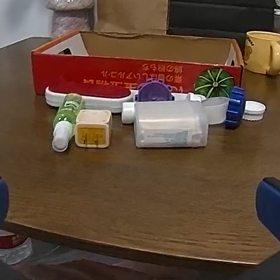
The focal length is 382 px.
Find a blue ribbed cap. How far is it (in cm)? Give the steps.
Pixel: (236, 106)
Edges: (232, 129), (240, 87)
Size in the image = sqrt((240 - 232)^2 + (129 - 87)^2) = 43 px
True size: about 5.6 cm
Depth = focal length * true size / size in the image = 382 * 5.6 / 43 = 49.7 cm
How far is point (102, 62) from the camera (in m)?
0.58
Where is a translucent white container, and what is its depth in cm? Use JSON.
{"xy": [170, 125], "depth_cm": 44.1}
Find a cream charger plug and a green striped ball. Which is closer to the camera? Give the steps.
Cream charger plug: pixel (93, 129), depth: about 43.7 cm
Green striped ball: pixel (213, 83), depth: about 55.3 cm
Comparison: 43.7 < 55.3
Closer to the camera: cream charger plug
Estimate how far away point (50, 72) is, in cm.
59.7
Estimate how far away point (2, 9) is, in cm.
117.4
